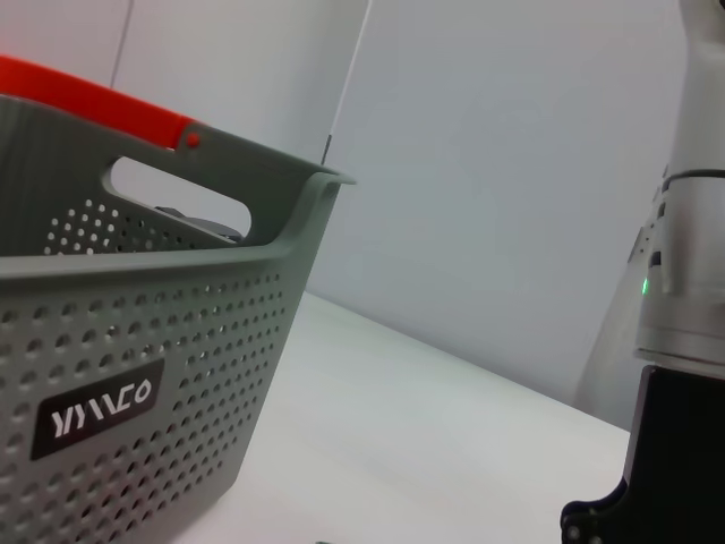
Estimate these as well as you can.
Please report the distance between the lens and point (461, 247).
0.836 meters
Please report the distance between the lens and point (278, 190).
0.404 meters
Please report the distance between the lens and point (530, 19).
0.790 meters
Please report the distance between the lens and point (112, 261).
0.207 meters
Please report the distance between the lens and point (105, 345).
0.226 meters
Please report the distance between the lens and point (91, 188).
0.450 meters
